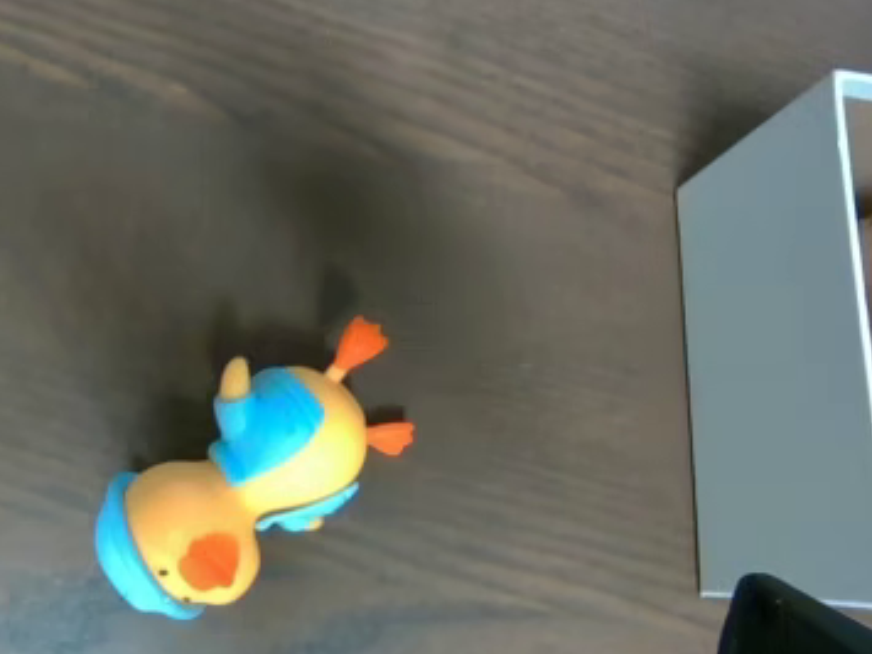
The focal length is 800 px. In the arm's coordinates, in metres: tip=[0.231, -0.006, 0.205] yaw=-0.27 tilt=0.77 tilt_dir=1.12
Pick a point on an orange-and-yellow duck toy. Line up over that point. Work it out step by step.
Orange-and-yellow duck toy: at (190, 510)
Going straight down, the gripper lands at: (233, 591)
Error right in the picture ≈ -0.016 m
Error up in the picture ≈ 0.025 m
Picture right, in the arm's axes = (cos(yaw), sin(yaw)) = (cos(-0.27), sin(-0.27)) = (0.964, -0.267)
Picture up, in the arm's axes = (-sin(yaw), cos(yaw)) = (0.267, 0.964)
Move = error right * picture right + error up * picture up = -0.016 * (0.964, -0.267) + 0.025 * (0.267, 0.964) = (-0.009, 0.028) m
New position = tip + move = (0.231, -0.006) + (-0.009, 0.028) = (0.222, 0.022) m
Length of the move = sqrt((-0.009)^2 + 0.028^2) = 0.029 m
Lined up to begin with (within 0.02 m)? 0.029 >= 0.02, so no
